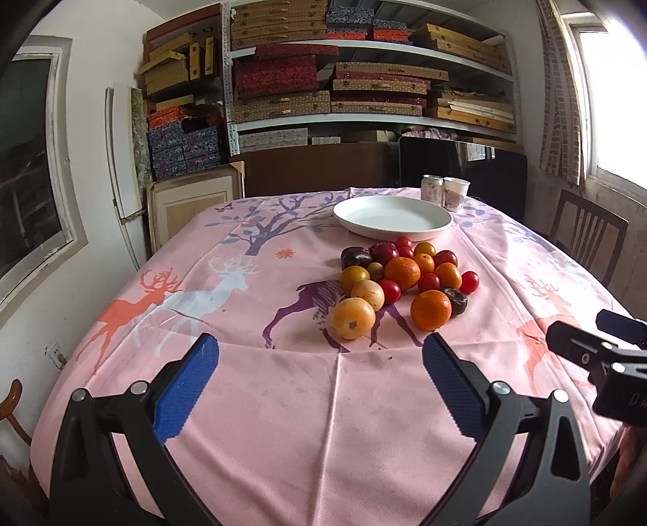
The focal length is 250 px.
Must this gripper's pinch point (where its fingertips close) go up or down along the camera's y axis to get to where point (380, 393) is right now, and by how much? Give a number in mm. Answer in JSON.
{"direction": "down", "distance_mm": 71}

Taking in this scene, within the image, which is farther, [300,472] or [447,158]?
[447,158]

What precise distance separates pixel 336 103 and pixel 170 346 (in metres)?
1.357

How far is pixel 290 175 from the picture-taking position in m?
1.305

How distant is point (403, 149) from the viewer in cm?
116.8

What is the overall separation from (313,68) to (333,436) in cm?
139.6

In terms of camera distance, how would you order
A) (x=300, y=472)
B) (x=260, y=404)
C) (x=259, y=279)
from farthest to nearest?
1. (x=259, y=279)
2. (x=260, y=404)
3. (x=300, y=472)

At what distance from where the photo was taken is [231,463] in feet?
0.429

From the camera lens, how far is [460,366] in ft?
0.250

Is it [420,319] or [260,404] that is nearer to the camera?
[260,404]

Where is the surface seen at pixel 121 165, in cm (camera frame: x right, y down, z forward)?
(-115.1, -58.7, 100.8)

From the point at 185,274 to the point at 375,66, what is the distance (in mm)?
1482

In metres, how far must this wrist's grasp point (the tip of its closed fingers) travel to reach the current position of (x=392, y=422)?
0.106

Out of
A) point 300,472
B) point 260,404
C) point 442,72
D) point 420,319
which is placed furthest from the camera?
point 442,72

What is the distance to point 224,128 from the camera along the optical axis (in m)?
1.239

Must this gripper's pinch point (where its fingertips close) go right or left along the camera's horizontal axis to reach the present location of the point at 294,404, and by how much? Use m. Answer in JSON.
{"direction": "left", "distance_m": 0.021}

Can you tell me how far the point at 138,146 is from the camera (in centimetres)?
112.7

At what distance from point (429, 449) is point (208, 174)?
4.812ft

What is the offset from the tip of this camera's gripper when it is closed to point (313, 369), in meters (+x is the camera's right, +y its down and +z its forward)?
(-0.006, 0.059, 0.084)

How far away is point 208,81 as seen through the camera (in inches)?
45.39

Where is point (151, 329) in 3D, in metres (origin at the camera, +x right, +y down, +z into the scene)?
(-0.212, 0.080, 0.254)

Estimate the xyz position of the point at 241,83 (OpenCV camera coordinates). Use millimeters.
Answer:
(-408, -948, 990)

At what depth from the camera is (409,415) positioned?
161 mm

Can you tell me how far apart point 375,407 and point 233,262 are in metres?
0.323

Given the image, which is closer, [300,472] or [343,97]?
[300,472]

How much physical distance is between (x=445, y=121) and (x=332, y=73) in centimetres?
73.4

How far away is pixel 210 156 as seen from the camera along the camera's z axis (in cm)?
130.7
